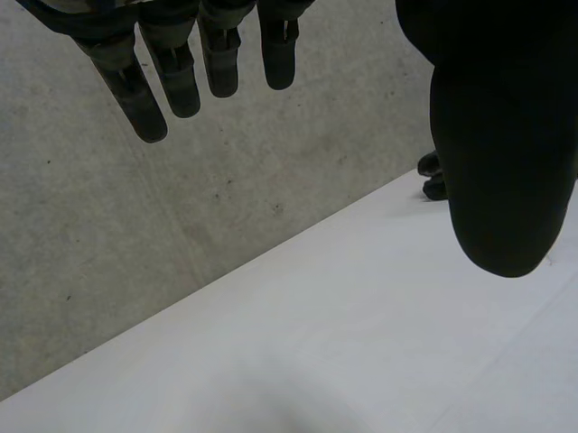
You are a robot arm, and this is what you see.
What distance is pixel (461,392) from the camera at?
[1] 23.7 centimeters
[2] 44.1 centimeters
[1] 23.7 centimeters

Which one is less deep in the scene, pixel (367,239) or pixel (309,113)?
[1] pixel (309,113)
[2] pixel (367,239)
[2] pixel (367,239)

Estimate the camera's range to pixel (352,46).
[1] 164.8 centimeters
[2] 23.8 centimeters
[3] 45.4 centimeters
[4] 86.5 centimeters
[4] 86.5 centimeters

